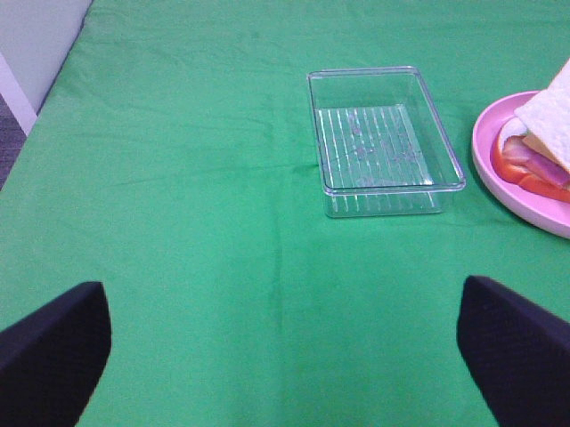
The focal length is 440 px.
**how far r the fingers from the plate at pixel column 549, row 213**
about 41.3 cm

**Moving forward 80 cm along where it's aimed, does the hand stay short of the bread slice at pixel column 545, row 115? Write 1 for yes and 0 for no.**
0

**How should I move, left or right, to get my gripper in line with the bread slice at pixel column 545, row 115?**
right

